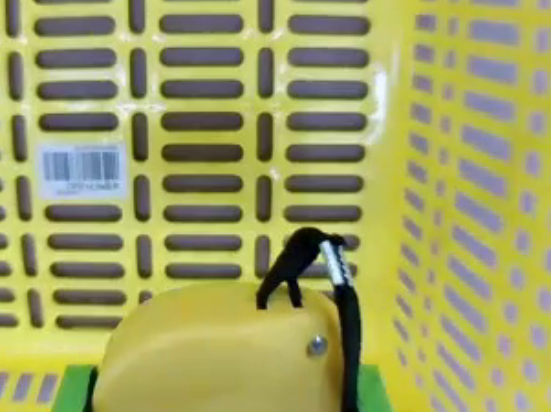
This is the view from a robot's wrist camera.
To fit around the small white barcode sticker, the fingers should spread 0.9 inches.
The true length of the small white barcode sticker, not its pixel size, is 1.5 inches.
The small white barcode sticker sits 11.3 inches from the camera.
